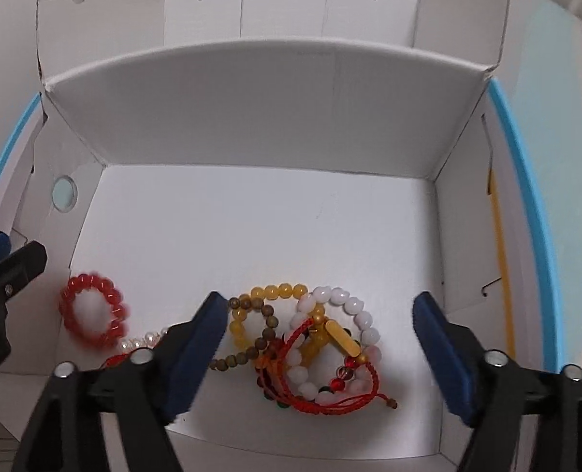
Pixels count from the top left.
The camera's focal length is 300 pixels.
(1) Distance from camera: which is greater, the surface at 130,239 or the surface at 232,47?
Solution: Of the two, the surface at 130,239 and the surface at 232,47, the farther is the surface at 130,239.
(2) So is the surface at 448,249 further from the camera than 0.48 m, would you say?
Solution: No
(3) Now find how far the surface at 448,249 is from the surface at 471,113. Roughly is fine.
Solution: The estimated distance from the surface at 448,249 to the surface at 471,113 is 0.10 m.
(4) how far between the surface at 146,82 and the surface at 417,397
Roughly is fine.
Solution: Measured in 3D, the distance from the surface at 146,82 to the surface at 417,397 is 0.29 m.
